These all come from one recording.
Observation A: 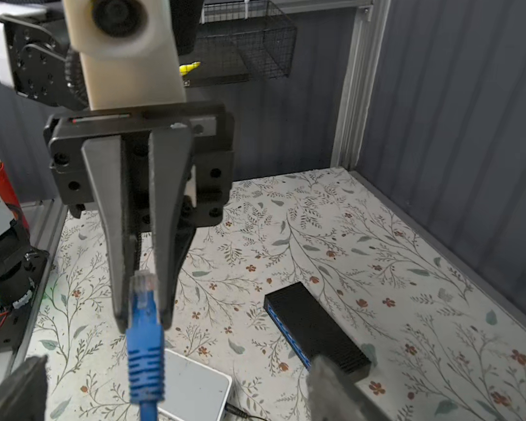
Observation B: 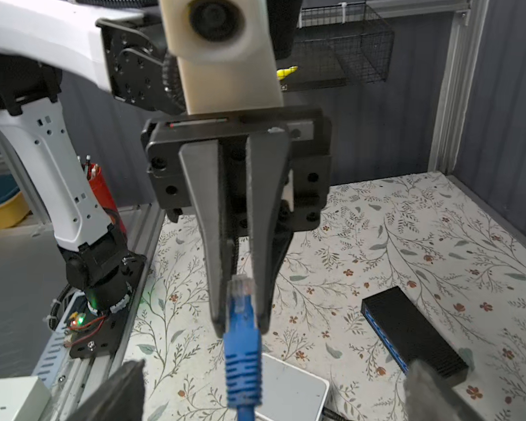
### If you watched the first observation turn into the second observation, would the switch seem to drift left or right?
right

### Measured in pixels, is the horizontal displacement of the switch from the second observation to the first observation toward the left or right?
left

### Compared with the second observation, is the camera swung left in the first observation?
no

